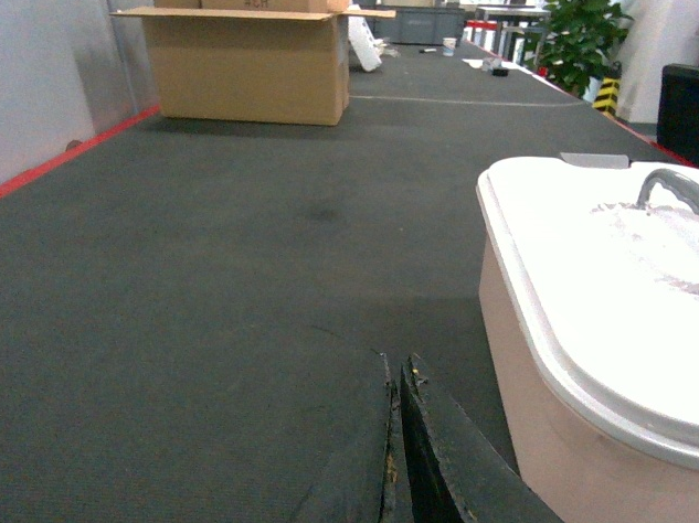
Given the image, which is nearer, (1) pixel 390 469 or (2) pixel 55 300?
(1) pixel 390 469

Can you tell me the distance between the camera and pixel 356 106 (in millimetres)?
1314

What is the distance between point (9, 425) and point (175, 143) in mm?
744

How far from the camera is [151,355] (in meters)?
0.429

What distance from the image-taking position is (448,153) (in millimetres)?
968

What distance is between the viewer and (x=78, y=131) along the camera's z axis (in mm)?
992

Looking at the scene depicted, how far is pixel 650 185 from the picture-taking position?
0.333 m

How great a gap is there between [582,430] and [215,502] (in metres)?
0.243

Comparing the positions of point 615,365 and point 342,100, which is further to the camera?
point 342,100

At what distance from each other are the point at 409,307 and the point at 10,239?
55.2cm

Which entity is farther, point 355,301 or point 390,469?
point 355,301

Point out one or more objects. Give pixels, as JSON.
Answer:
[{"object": "box", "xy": [526, 382]}]

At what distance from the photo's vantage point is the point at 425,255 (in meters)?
0.593

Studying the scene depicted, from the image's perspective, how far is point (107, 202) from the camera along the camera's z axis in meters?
0.729

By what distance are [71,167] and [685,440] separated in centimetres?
98.7

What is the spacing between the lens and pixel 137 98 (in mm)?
1210

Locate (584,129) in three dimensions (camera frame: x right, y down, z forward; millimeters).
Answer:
(613, -345, 1152)

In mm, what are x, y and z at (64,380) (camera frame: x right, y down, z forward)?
(-256, 107, 403)
